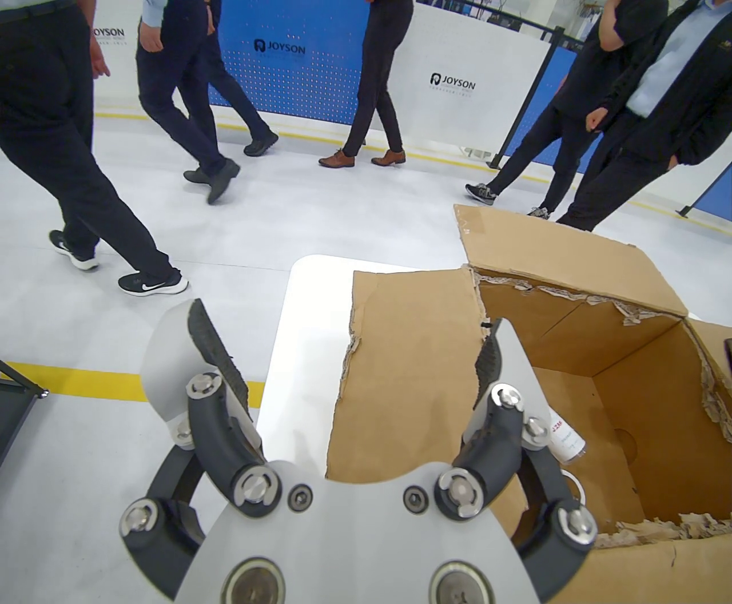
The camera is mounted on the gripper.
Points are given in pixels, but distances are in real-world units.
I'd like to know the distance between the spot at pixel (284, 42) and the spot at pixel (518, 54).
1.88 meters.
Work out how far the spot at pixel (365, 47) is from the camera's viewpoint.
1.65 meters.
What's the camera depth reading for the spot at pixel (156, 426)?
0.86 meters.
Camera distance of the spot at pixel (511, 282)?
0.30 meters.
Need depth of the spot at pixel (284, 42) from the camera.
1.99 meters.
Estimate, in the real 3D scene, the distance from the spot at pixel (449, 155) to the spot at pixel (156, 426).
3.17 meters.
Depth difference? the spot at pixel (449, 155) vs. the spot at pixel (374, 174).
0.54 meters.
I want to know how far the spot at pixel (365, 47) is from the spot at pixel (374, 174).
0.80 meters.
